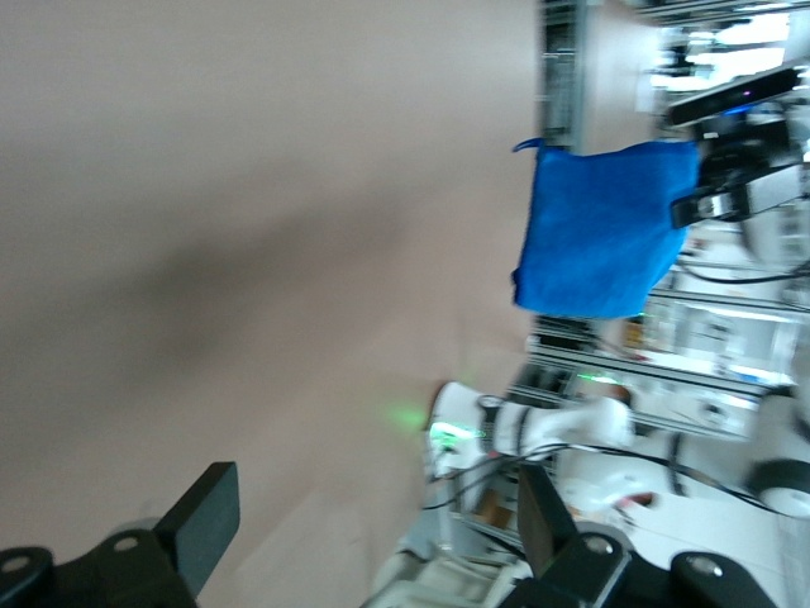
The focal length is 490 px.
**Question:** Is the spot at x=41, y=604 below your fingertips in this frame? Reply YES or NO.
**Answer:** YES

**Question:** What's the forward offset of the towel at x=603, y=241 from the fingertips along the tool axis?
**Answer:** Roughly 30cm

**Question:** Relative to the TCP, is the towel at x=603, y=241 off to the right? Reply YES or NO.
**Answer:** YES

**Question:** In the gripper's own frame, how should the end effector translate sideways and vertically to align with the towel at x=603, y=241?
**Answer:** 19cm right, then 10cm up

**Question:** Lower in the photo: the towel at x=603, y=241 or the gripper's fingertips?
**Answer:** The gripper's fingertips

